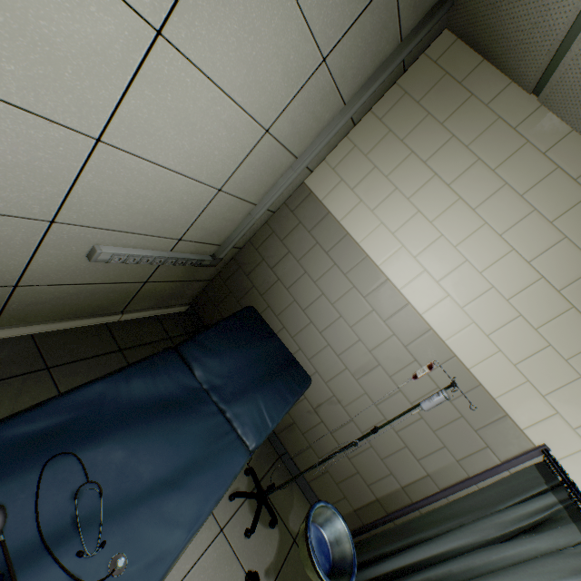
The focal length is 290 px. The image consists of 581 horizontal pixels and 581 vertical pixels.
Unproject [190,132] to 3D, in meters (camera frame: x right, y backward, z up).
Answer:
(-0.51, -1.49, 0.81)

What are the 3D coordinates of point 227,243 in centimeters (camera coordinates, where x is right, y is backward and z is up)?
(-55, -255, 41)

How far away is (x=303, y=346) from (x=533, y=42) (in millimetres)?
2474

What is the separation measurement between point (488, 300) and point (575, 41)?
4.71ft

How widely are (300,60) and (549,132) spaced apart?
1662 mm

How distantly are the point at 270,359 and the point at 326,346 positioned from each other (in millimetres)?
723

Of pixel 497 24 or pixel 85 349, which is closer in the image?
pixel 497 24

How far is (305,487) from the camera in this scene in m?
2.69

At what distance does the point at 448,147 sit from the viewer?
83.0 inches

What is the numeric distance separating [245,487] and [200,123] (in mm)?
2573

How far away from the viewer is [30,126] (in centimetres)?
106

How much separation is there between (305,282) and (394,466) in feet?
5.52

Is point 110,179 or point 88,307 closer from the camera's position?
point 110,179

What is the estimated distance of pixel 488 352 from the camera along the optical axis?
2066 mm

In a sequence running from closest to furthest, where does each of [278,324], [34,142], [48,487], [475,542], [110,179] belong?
[48,487], [34,142], [110,179], [475,542], [278,324]

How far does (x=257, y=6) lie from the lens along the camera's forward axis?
3.96 feet

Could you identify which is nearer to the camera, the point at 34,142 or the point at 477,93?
the point at 34,142

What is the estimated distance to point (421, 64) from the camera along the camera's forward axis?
216 cm

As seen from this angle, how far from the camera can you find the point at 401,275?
2281mm

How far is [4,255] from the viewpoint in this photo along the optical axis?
1401 mm

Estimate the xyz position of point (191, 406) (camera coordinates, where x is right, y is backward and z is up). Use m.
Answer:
(-0.50, -1.47, -0.59)

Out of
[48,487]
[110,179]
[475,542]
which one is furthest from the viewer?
[475,542]

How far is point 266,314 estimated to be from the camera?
9.19 ft
